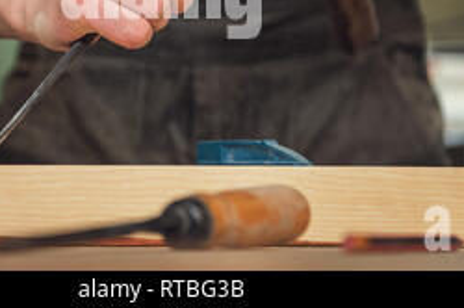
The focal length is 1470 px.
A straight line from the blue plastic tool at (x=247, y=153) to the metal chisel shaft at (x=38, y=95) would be 16.8 cm long.
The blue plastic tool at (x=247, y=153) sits 114.0 cm from the camera.
